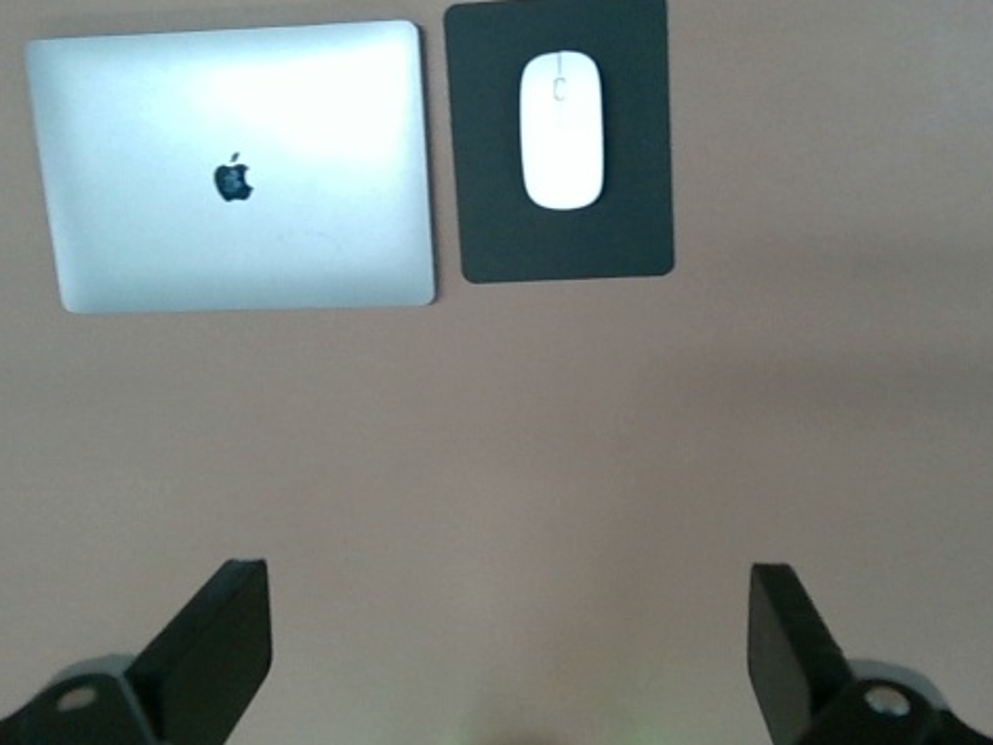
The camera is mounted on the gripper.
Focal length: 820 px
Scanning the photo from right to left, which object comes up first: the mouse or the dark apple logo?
The mouse
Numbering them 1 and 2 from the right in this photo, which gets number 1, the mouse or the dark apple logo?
The mouse
